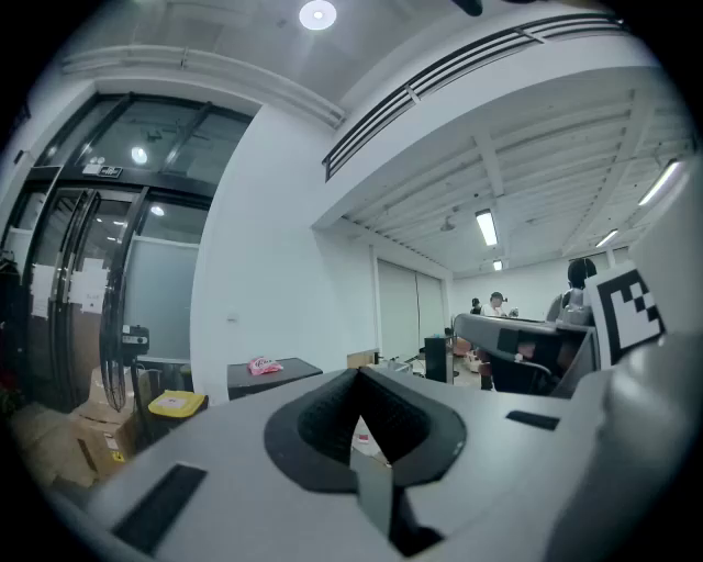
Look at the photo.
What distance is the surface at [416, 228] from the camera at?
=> Around 2.58 m
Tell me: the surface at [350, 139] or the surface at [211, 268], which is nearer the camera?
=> The surface at [211, 268]
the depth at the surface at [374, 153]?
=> Around 1.24 m
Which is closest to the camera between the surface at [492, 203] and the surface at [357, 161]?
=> The surface at [357, 161]
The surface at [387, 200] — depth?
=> Around 1.93 m
